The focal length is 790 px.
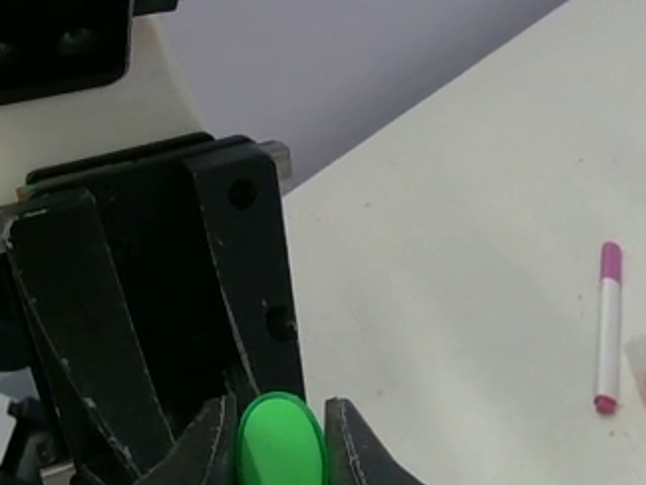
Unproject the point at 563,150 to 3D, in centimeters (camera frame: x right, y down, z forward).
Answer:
(18.6, -7.1, 61.8)

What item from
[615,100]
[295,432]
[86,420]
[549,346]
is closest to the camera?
[295,432]

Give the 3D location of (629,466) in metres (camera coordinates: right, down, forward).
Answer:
(0.175, 0.128, 0.447)

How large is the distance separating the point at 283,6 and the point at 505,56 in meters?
0.206

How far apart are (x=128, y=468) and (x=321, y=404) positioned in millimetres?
424

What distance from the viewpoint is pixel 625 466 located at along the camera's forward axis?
449mm

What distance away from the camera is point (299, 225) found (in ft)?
2.383

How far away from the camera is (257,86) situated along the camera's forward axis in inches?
28.61

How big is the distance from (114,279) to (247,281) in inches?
1.23

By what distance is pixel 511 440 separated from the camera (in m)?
0.493

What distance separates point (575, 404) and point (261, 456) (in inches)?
15.94

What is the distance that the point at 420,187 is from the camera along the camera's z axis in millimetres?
673

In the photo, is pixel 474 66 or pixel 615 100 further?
pixel 474 66

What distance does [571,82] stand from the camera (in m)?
0.659

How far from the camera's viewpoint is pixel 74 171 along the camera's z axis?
0.187 m

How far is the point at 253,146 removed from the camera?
7.54 inches

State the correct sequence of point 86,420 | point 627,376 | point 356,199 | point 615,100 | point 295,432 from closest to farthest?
1. point 295,432
2. point 86,420
3. point 627,376
4. point 615,100
5. point 356,199

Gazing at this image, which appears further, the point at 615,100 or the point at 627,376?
the point at 615,100

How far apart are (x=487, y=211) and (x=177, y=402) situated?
0.456 meters

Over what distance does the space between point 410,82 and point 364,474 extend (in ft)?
2.307

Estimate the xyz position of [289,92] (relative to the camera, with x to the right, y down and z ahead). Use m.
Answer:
(-0.032, -0.140, 0.740)

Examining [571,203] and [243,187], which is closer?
[243,187]

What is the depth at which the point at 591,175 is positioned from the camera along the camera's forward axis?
1.931 feet
